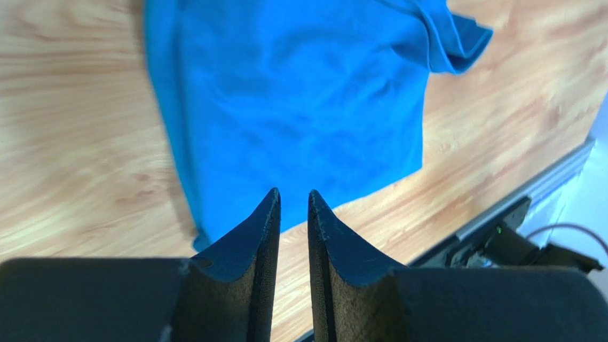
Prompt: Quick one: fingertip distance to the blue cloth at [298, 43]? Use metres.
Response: 0.100

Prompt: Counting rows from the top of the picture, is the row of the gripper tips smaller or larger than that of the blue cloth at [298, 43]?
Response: larger

